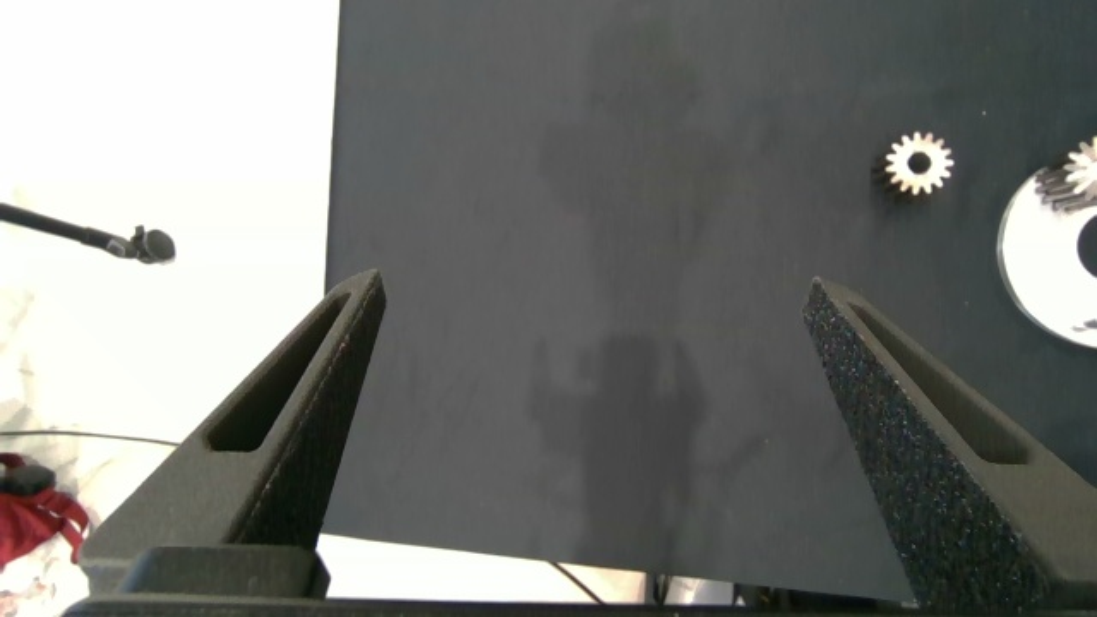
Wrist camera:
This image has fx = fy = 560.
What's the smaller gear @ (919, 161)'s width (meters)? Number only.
0.041
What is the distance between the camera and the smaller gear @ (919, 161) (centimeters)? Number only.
37.9
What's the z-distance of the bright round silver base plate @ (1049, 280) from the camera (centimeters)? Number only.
37.7
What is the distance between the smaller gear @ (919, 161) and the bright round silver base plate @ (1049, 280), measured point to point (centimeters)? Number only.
12.0
